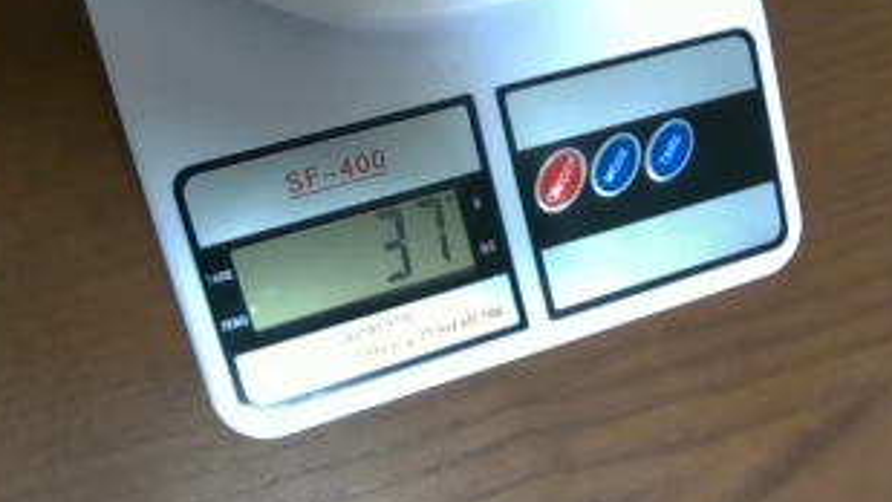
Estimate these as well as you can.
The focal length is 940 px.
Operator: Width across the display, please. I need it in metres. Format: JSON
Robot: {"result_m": 0.018}
